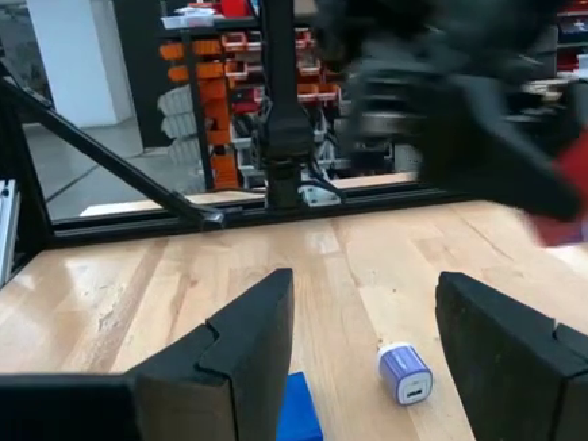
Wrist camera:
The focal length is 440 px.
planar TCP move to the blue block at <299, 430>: left: 0.025 meters; down: 0.179 meters
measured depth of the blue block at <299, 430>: 0.285 meters
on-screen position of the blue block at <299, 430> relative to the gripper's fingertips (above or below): below
